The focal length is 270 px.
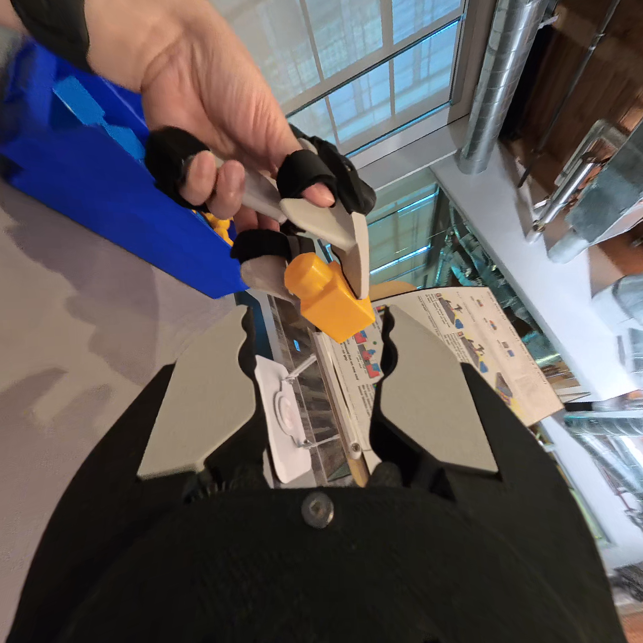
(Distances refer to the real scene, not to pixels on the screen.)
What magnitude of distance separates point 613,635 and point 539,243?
343.2 centimetres

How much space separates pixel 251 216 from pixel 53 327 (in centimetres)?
17.7

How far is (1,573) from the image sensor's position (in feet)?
0.46

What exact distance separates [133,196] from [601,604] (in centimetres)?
34.2

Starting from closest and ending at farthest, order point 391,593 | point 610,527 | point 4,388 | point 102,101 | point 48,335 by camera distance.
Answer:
point 391,593 < point 4,388 < point 48,335 < point 102,101 < point 610,527

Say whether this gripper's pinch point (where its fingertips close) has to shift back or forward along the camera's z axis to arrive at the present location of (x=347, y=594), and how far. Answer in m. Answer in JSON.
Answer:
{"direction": "back", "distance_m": 0.105}

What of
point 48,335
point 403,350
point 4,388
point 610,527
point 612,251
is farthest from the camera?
point 610,527

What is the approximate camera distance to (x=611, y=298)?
7.084 feet

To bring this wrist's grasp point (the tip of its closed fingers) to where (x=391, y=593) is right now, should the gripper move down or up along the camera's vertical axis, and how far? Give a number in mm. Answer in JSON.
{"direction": "down", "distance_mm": 48}

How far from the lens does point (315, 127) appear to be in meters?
2.86

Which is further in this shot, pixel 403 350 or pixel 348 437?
pixel 348 437

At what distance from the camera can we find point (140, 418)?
72 millimetres

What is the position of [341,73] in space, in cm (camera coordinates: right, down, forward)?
(18.8, -230.7, 250.6)

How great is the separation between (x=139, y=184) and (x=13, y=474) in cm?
22.8

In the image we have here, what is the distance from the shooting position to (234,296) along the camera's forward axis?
0.54 meters

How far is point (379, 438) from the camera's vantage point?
74 millimetres

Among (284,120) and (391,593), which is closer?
(391,593)

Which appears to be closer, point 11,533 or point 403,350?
point 403,350

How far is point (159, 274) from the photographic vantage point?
353 millimetres

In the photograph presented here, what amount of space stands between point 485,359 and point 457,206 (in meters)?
3.13

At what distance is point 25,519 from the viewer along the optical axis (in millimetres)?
156

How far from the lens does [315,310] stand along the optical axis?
0.545 ft

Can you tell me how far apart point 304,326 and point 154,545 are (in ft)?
13.33

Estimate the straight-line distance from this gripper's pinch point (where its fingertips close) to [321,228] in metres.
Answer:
0.05

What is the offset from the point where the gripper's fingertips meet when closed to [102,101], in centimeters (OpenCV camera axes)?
(-26.7, -26.4, 18.6)

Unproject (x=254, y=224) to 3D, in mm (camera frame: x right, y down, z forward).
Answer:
(-54, -77, 215)

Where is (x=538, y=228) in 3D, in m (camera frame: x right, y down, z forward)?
(1.986, -0.856, 2.475)
